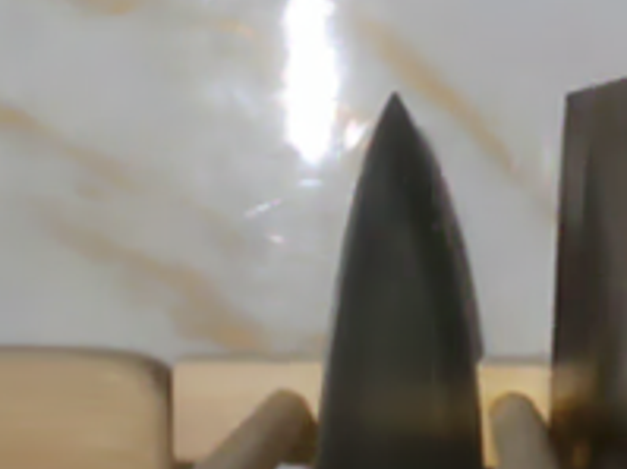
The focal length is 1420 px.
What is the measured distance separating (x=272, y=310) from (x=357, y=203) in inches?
1.80

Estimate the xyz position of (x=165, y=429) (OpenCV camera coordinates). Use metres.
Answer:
(-0.027, 0.036, 0.262)

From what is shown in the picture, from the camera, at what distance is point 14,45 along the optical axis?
28.4 cm

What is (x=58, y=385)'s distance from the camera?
26.3 centimetres

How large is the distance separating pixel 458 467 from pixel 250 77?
0.087m

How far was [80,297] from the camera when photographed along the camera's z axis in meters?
0.282

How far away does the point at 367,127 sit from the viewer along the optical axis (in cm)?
27.8

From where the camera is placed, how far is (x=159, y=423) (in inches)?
10.30

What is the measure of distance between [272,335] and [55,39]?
7.1cm

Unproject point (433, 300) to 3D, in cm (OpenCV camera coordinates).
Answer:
(2.1, 1.1, 24.5)

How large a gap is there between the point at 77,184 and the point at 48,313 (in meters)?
0.026

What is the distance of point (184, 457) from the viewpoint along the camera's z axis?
10.33 inches

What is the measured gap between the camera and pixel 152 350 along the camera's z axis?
0.281m

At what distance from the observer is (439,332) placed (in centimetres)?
24.6

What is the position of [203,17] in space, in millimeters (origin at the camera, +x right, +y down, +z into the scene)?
(-21, -42, 281)

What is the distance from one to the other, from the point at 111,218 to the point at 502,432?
0.095 metres

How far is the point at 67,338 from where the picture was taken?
282 millimetres
